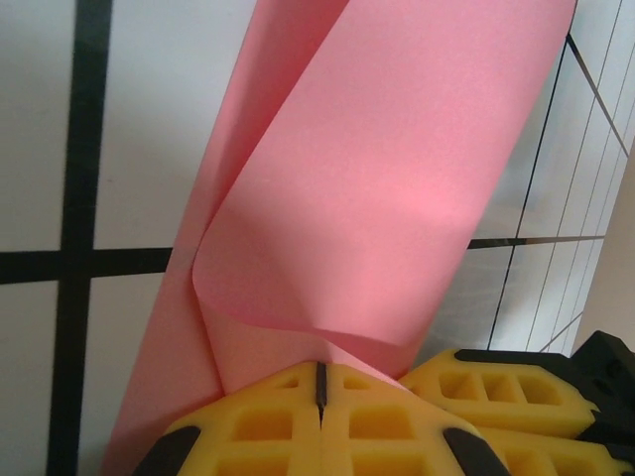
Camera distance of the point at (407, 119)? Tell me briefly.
Maybe 0.10 m.
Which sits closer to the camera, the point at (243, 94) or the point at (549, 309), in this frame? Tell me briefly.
The point at (243, 94).
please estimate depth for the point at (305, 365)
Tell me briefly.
Close to 0.09 m.
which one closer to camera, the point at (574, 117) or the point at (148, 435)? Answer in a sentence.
Pretty sure it's the point at (148, 435).
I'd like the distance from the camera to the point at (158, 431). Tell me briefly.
Somewhere near 0.07 m.
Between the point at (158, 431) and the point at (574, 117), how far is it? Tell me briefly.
Around 0.27 m, point to point.
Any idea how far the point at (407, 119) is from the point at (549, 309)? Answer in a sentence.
It comes to 0.29 m.
